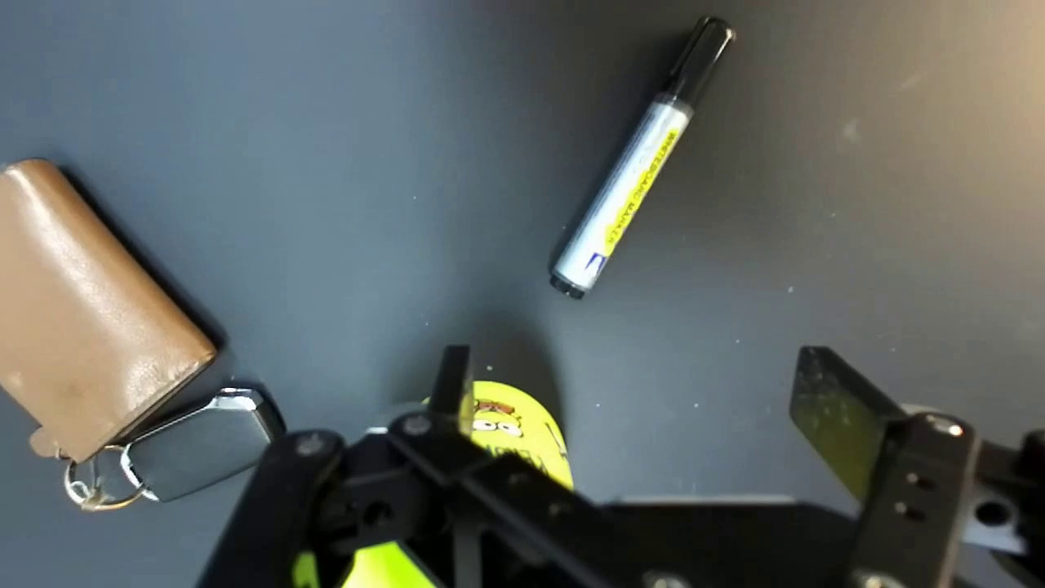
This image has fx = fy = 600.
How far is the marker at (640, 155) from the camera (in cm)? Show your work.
Real size ≈ 1.7 cm
Opposite edges: (626, 147), (661, 168)
Size in the image = √((661 − 626)² + (168 − 147)²) = 41 px
Distance from the camera = focal length × real size / size in the image = 600 × 1.7 / 41 = 24.9 cm
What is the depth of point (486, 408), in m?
0.25
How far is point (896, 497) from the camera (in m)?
0.09
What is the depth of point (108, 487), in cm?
29.4
